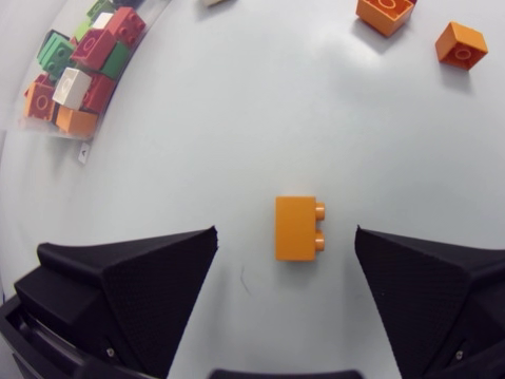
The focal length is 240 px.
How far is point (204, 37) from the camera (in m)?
0.16
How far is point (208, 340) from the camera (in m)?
0.14
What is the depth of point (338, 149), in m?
0.14
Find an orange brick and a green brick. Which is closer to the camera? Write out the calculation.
Orange brick: pixel (298, 238), depth ≈ 11.0 cm
Green brick: pixel (118, 57), depth ≈ 15.5 cm
Comparison: 11.0 < 15.5
Closer to the camera: orange brick
